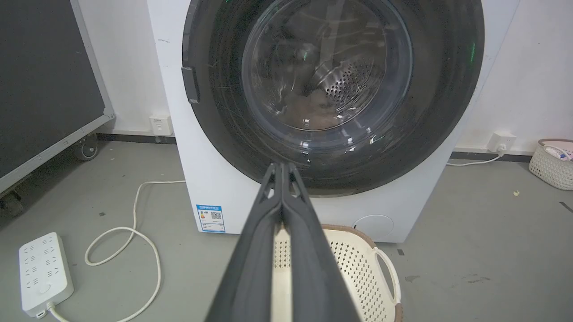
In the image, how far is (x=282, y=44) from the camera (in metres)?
0.402

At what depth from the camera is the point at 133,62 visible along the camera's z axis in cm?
92.7

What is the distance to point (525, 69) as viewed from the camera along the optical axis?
858 millimetres

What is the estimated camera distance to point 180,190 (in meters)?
0.837

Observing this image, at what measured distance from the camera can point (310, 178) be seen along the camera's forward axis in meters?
0.469

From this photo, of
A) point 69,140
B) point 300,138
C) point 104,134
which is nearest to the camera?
point 300,138

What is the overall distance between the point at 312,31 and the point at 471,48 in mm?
253

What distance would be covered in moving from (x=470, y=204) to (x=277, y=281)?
80.1 cm

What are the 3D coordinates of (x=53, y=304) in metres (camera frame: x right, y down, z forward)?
(-0.552, 0.353, 0.473)

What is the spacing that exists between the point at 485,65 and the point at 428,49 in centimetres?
13.0

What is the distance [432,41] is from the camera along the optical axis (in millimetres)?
337

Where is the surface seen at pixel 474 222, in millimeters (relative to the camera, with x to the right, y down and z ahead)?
(668, 238, 750)

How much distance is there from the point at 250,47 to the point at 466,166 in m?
1.174

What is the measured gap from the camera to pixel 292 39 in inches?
15.66

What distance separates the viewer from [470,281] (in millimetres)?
575

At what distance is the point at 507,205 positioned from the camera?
2.697 ft

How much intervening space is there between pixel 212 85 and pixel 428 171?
0.499 metres

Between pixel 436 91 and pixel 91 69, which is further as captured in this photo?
pixel 91 69

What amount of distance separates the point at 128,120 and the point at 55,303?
0.834m

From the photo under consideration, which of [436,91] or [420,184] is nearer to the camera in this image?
[436,91]

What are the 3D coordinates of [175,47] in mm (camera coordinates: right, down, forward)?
(-195, -191, 377)

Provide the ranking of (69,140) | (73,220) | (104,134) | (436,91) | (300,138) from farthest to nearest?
(104,134), (69,140), (73,220), (300,138), (436,91)

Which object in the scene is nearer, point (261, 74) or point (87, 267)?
point (261, 74)
